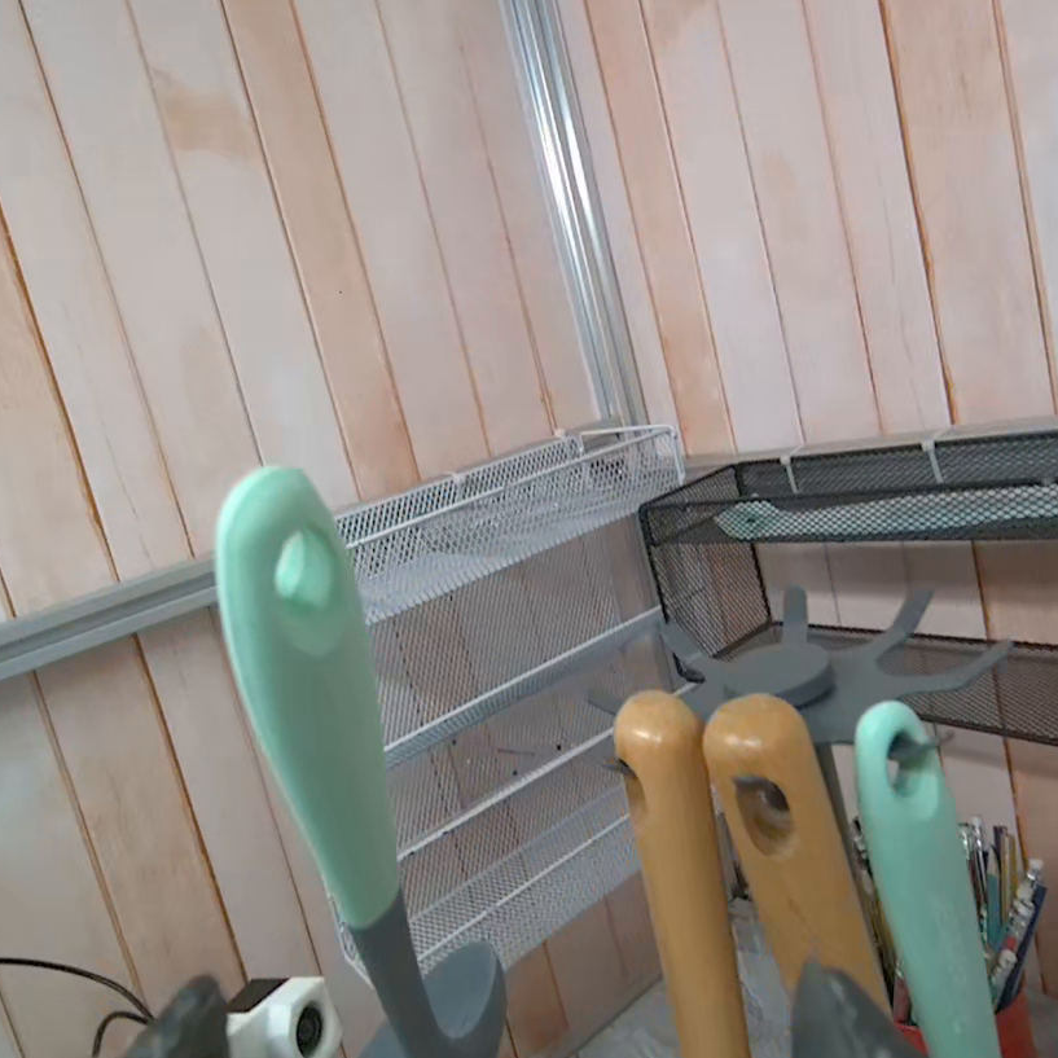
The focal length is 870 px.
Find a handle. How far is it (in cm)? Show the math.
Position in the image: (758, 751)
Opposite edges: (746, 875), (841, 841)
Apparent span = √((841 − 746)² + (875 − 841)²) = 101 px
Actual span ≈ 2.1 cm
Distance = focal length × actual span / apparent span = 870 × 2.1 / 101 = 18.1 cm
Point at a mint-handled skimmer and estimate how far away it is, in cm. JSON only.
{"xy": [904, 806], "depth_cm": 18.4}
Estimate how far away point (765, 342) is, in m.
0.713
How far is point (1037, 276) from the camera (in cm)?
54.1
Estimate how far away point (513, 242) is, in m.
0.789
